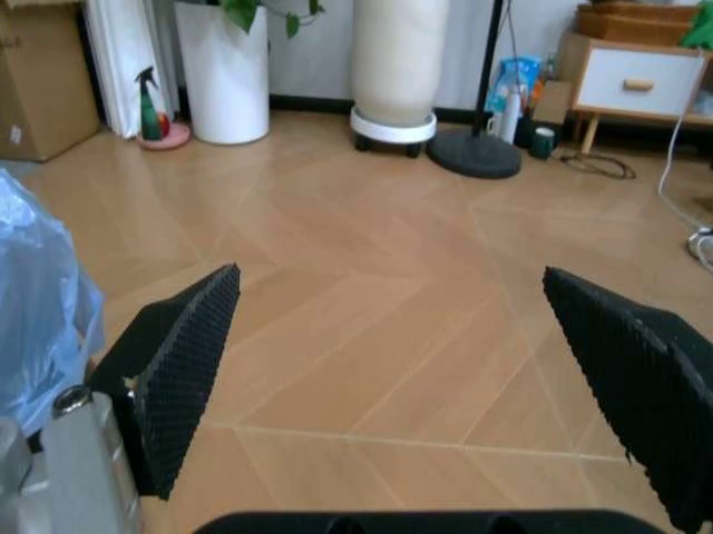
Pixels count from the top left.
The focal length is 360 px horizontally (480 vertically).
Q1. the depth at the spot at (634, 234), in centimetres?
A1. The spot at (634, 234) sits 120.2 cm from the camera.

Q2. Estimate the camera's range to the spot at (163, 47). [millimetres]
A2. The spot at (163, 47) is at a depth of 1636 mm.

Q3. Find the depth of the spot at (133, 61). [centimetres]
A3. From where the picture was taken, the spot at (133, 61) is about 148.3 cm away.

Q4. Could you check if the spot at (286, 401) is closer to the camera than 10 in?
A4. No.

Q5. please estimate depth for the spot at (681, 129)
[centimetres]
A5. Looking through the camera, the spot at (681, 129) is about 184.6 cm away.

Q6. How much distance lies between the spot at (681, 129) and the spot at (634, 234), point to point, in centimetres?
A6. The spot at (681, 129) and the spot at (634, 234) are 108.5 cm apart.

